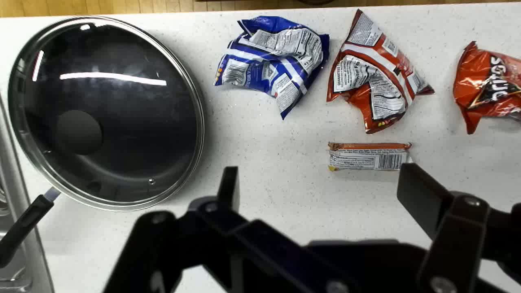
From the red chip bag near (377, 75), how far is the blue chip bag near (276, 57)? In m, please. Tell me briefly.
The distance is about 0.133 metres.
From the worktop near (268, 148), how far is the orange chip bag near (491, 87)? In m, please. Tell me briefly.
The distance is about 0.310 metres.
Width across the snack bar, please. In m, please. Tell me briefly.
Around 0.040 metres, I'd say.
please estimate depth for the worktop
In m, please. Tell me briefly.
The depth is 0.477 metres.
